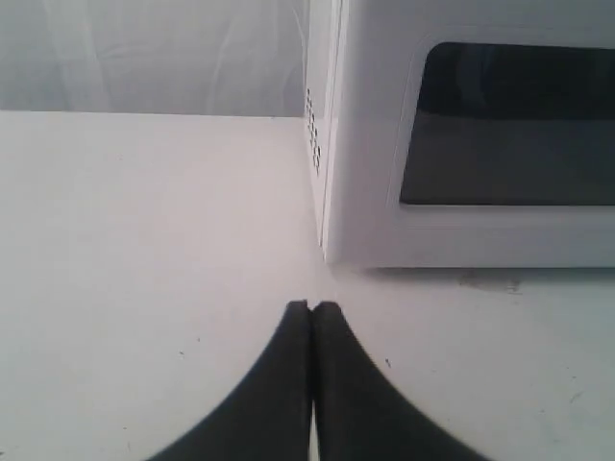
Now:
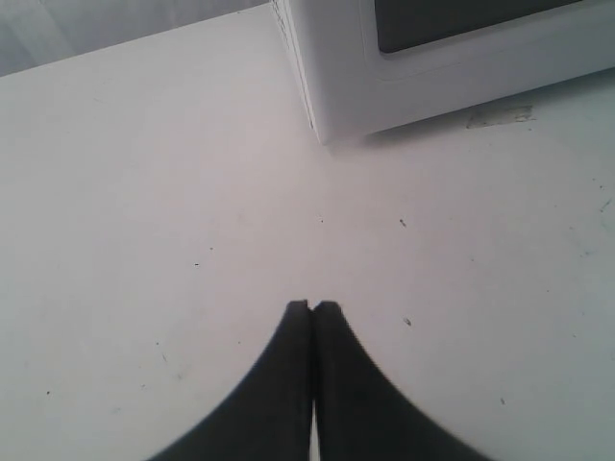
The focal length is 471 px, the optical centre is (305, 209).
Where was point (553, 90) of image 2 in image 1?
[541, 272]
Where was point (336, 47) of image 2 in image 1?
[365, 188]
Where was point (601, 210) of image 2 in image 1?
[571, 401]
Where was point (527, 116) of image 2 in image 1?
[514, 289]
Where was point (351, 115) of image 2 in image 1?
[360, 246]
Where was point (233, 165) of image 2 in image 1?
[237, 259]
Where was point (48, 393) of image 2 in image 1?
out of view
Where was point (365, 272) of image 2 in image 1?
hidden
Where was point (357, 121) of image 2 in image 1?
[365, 253]
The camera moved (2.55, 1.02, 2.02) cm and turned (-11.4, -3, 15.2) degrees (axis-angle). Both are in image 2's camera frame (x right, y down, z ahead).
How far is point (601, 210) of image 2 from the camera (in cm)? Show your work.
Match in image 1: (571, 401)
Lens distortion: small
With the camera's turn undone = (571, 401) rotated by (11.4, 3, -15.2) degrees = (620, 227)
Shift in x = 620 - 601 = 19 px
Pixels from centre = 620 - 305 = 315 px
Depth = (focal length * move right - pixels from centre * move ahead) / shift = (471 * 2.55 - 315 * 2.02) / 19 = (1201.05 - 636.3) / 19 = 564.75 / 19 = 29.7 cm
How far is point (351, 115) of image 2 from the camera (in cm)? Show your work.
Match in image 1: (360, 246)
Lens distortion: small
With the camera's turn undone = (360, 246) rotated by (11.4, 3, -15.2) degrees = (381, 134)
Shift in x = 381 - 351 = 30 px
Pixels from centre = 381 - 305 = 76 px
Depth = (focal length * move right - pixels from centre * move ahead) / shift = (471 * 2.55 - 76 * 2.02) / 30 = (1201.05 - 153.52) / 30 = 1047.53 / 30 = 34.9 cm
